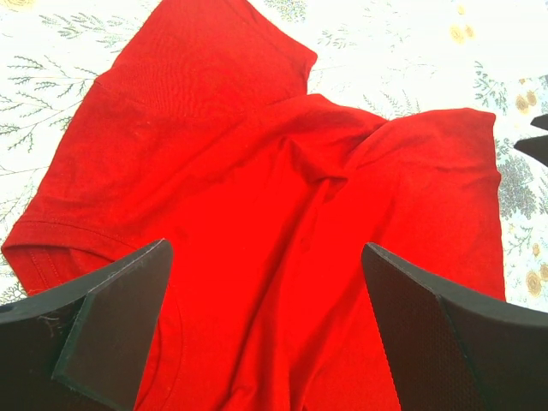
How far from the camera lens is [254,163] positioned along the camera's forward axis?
1.076 ft

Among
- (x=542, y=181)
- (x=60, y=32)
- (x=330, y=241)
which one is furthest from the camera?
(x=542, y=181)

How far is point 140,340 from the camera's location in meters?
0.117

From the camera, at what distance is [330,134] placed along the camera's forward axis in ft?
1.225

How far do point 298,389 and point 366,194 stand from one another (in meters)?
0.215

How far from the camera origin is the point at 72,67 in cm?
27.4

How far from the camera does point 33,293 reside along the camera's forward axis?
0.772 feet

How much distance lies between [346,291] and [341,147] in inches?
6.22

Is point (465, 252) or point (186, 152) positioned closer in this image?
point (186, 152)

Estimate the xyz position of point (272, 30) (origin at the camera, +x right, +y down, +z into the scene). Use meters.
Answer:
(0.006, -0.194, 0.364)

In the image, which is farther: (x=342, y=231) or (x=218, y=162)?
(x=342, y=231)

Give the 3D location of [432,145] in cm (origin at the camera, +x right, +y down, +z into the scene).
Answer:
(22.0, -8.3, 44.4)

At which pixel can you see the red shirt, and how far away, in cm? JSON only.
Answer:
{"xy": [283, 188], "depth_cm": 33.9}

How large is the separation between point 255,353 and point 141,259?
0.684 feet

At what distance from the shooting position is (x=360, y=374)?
343 mm

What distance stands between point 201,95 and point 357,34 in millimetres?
239

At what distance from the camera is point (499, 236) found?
0.478m

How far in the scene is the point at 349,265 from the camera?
36.2 centimetres
